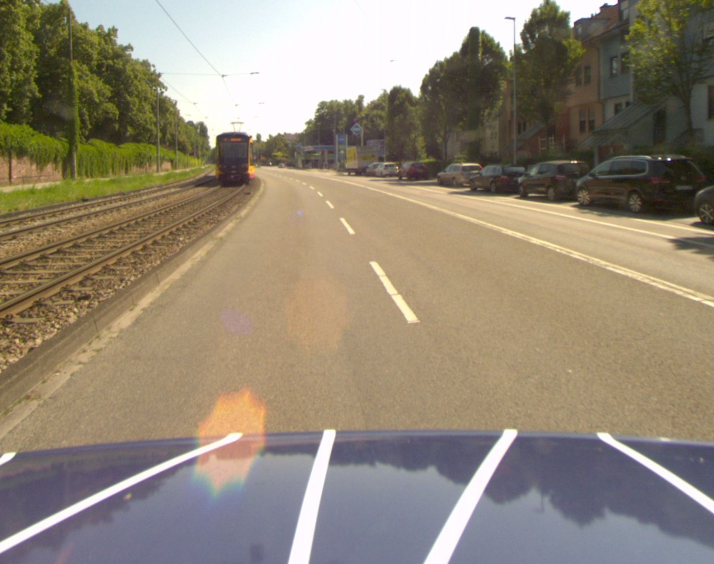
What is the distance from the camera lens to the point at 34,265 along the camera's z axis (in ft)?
28.5

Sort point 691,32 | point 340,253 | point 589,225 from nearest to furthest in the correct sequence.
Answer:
point 340,253 < point 589,225 < point 691,32

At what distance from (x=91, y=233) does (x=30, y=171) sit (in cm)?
2433

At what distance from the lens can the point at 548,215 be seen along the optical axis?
16435 mm

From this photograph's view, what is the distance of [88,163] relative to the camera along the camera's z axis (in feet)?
131

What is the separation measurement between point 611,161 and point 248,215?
53.3 feet

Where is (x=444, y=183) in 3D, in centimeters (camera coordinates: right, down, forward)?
(578, -663, 3542)

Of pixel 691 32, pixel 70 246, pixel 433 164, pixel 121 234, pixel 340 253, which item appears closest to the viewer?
pixel 340 253

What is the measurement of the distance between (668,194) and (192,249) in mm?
13278

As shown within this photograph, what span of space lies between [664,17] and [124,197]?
24507 mm

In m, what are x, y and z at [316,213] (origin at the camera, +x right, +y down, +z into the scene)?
(-1.28, -2.13, 16.40)

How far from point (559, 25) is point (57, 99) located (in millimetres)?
40012

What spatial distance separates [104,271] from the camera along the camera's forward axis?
7964mm

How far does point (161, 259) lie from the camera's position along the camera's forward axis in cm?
901

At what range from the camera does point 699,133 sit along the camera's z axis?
23650 millimetres

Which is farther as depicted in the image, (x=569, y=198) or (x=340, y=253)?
(x=569, y=198)

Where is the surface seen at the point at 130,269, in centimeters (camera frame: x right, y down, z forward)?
(-358, -22, 840)

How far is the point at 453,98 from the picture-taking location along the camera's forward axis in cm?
4079

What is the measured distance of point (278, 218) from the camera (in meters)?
15.1

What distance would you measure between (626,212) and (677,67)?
11286 mm

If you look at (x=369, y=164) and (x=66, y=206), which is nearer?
(x=66, y=206)

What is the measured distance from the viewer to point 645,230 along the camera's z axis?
1342 centimetres

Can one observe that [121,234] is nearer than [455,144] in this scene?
Yes
